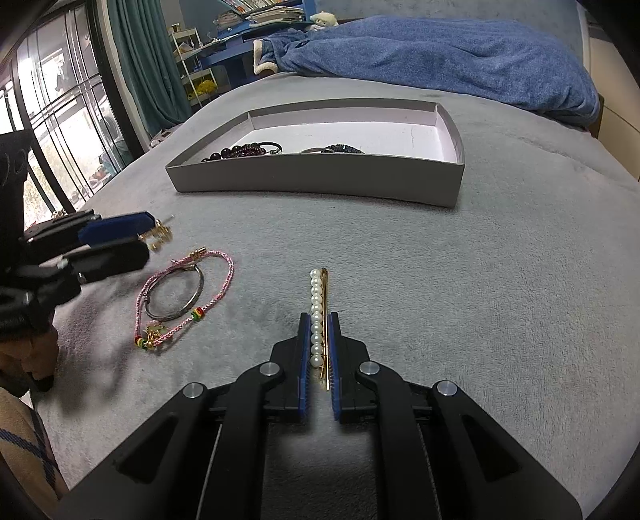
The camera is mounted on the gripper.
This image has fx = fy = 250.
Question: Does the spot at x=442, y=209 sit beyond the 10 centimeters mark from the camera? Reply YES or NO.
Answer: YES

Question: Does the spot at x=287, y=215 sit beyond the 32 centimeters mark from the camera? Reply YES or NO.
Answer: NO

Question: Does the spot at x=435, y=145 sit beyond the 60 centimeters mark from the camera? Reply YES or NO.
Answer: NO

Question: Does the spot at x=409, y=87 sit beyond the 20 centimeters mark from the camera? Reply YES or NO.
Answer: YES

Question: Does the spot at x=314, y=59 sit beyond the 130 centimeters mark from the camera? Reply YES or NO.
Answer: NO

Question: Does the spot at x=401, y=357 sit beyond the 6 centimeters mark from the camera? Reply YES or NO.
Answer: YES

